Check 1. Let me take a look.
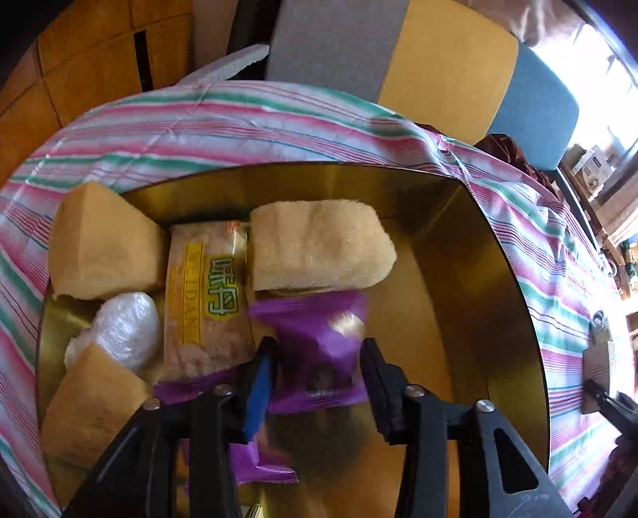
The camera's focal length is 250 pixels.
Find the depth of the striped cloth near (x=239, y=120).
About 0.226 m.
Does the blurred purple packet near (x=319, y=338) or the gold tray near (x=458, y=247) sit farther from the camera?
That would be the gold tray.
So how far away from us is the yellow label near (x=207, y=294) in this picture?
Estimated at 0.118 m.
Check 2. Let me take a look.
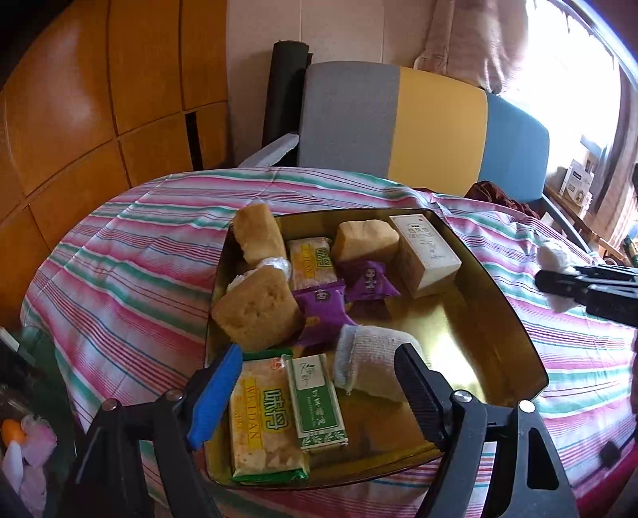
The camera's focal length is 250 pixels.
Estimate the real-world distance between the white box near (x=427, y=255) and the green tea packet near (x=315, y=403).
Close to 0.186 m.
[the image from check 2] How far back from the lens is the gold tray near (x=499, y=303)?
I'd say 0.206 m.
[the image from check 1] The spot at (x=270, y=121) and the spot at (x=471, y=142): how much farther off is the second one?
About 0.388 m.
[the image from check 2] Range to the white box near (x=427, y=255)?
That's 0.243 m.
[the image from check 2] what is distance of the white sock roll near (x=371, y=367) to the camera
Somewhere near 0.162 m.
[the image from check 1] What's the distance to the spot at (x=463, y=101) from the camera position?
0.515 m or so.
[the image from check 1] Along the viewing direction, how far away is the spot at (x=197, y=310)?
Roughly 0.114 m.
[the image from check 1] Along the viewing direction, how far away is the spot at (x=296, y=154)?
Looks like 0.208 m.
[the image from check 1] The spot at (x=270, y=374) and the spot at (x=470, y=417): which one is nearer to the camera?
The spot at (x=470, y=417) sits closer.
